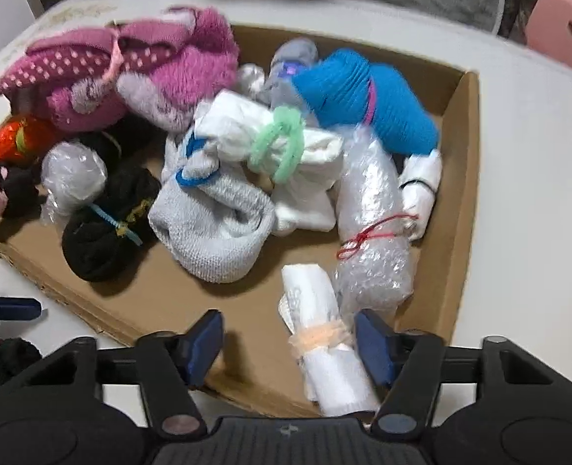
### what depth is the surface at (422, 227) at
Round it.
7 inches

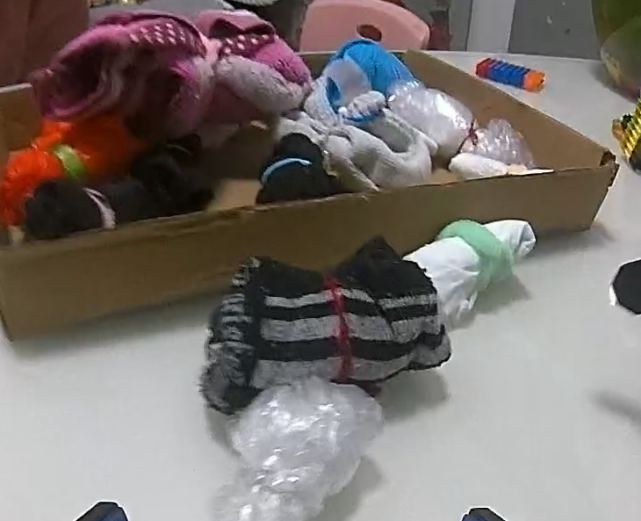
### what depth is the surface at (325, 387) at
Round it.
8 inches

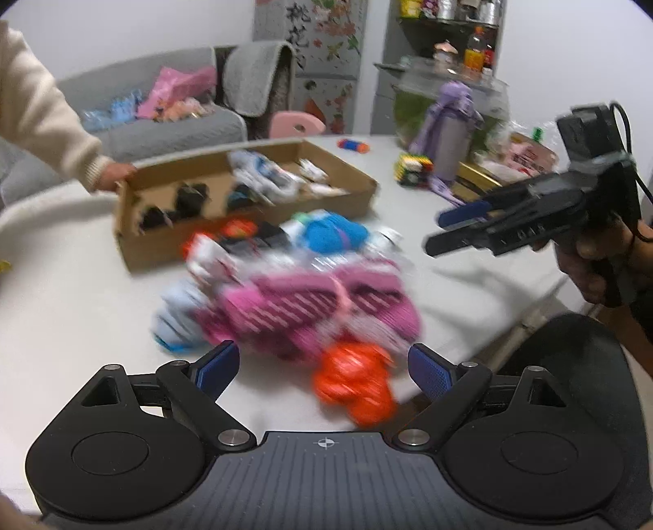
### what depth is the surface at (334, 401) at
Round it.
7 inches

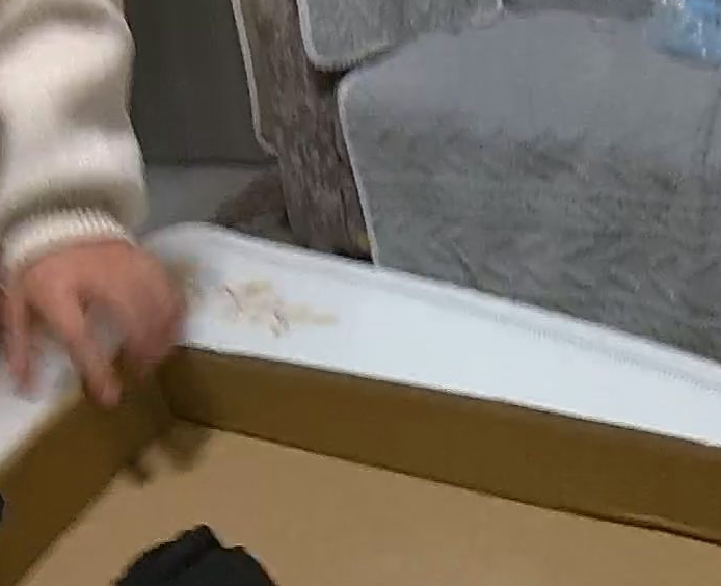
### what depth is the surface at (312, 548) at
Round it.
12 inches

